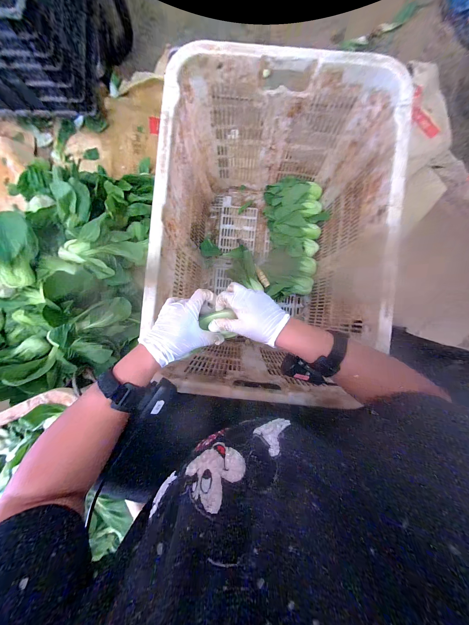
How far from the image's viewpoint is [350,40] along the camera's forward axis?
2.382ft

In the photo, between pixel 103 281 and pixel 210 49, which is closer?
pixel 210 49

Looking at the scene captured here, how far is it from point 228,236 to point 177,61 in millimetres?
415

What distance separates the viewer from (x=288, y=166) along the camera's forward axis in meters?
0.649

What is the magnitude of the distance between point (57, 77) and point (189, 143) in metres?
0.429

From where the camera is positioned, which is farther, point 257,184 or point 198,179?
point 257,184

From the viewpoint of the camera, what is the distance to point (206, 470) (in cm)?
22.6

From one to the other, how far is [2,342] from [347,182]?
111.6 cm

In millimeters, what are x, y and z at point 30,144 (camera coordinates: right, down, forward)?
(-725, -598, 721)

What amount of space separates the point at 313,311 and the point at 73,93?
0.968 meters

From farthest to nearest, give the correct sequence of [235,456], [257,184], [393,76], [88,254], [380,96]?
[257,184]
[88,254]
[380,96]
[393,76]
[235,456]

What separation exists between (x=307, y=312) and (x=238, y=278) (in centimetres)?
27.3

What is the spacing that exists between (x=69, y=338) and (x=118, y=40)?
955 millimetres

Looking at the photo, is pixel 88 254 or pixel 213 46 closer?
pixel 213 46

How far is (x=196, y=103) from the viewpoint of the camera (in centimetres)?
47.0

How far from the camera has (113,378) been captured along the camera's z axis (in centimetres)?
26.3

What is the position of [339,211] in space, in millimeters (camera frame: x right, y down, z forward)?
(304, -293, 588)

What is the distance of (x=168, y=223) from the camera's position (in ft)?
1.436

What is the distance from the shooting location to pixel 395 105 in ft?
1.283

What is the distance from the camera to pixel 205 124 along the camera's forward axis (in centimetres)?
52.3

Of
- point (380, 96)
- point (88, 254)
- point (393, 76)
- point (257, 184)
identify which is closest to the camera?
point (393, 76)

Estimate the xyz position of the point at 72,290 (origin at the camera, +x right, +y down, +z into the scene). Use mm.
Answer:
(-393, -54, 492)

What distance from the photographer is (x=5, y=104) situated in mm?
619
